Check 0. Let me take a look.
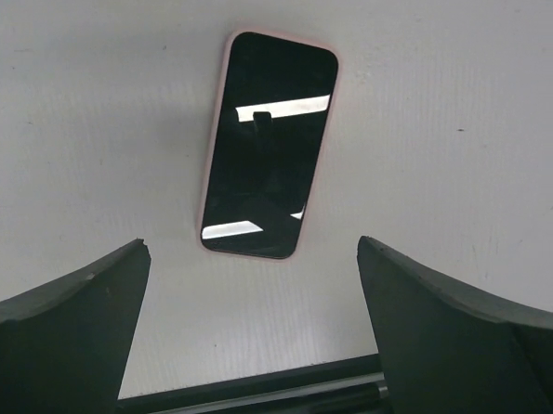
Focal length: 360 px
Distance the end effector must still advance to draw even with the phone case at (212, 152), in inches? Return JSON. {"answer_in": 3.9}
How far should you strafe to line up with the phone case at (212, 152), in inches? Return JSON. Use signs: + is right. {"right_in": -1.1}
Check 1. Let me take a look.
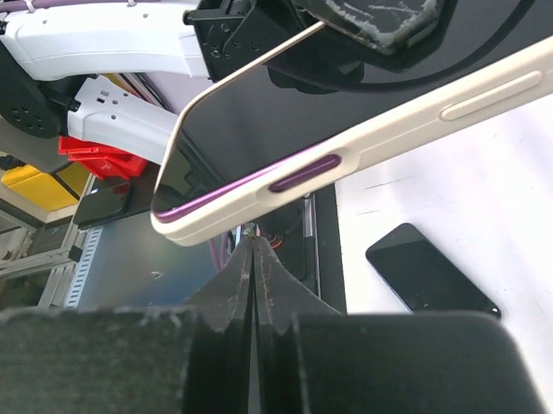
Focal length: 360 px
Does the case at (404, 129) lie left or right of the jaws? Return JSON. {"answer": "right"}
